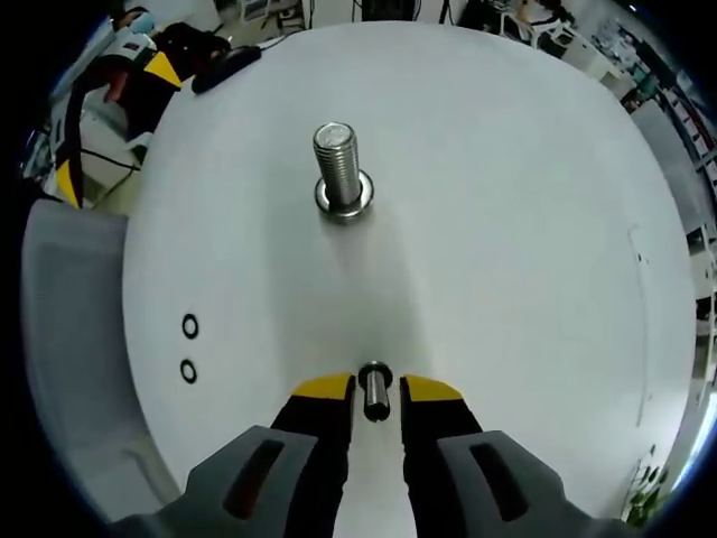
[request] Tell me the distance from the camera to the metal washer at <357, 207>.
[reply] 135 millimeters.
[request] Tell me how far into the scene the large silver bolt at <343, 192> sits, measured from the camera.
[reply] 121 millimeters.
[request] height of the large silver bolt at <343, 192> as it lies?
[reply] 67 millimeters.
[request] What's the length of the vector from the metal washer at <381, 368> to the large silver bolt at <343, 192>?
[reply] 101 millimeters.
